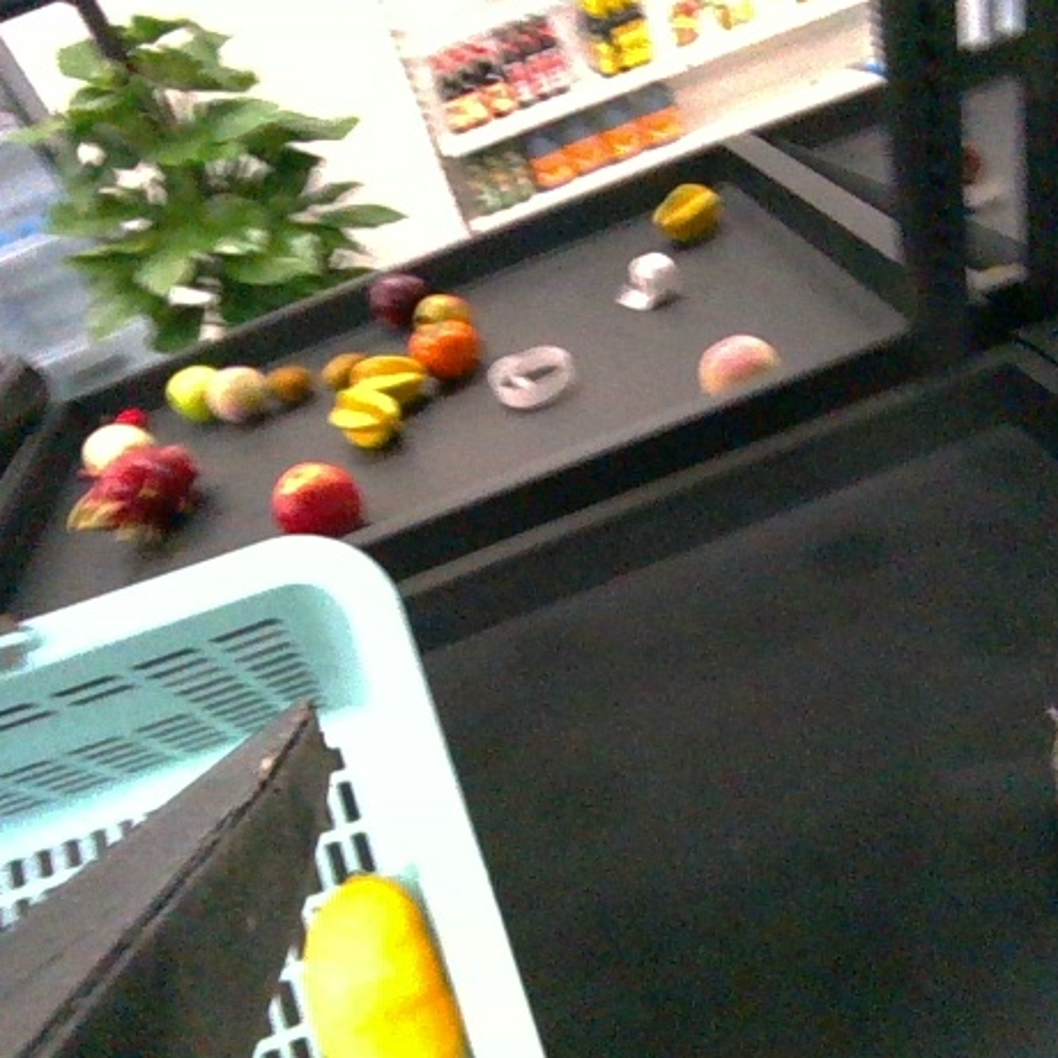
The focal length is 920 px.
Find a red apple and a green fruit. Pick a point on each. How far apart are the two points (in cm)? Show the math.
Red apple: at (313, 495), depth ≈ 96.9 cm
Green fruit: at (187, 389), depth ≈ 133.6 cm
Gap in the image plane ≈ 34.1 cm
Depth gap = 133.6 - 96.9 = 36.7 cm
Total distance = √(gap in the image plane² + depth gap²) = √(34.1² + 36.7²) = 50.1 cm
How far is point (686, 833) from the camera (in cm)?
61.3
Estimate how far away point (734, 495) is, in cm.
79.7
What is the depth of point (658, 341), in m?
1.120
